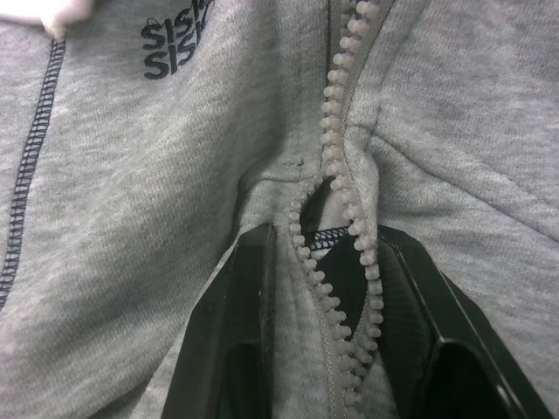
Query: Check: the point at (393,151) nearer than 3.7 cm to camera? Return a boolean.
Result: false
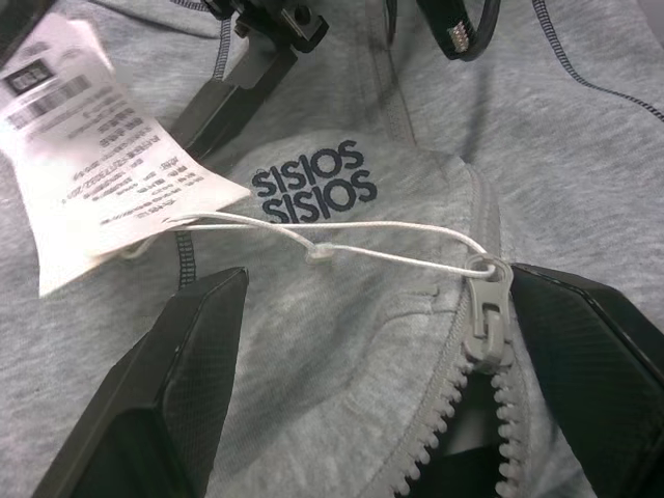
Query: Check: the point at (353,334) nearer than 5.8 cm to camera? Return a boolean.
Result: false
